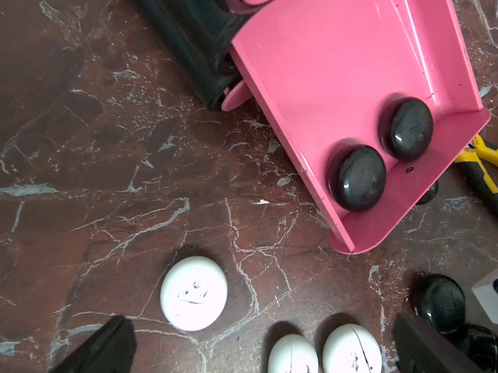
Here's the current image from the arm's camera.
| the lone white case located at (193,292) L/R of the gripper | left |
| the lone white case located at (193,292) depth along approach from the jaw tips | 7.9 cm |
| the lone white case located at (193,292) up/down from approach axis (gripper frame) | 7.8 cm down |
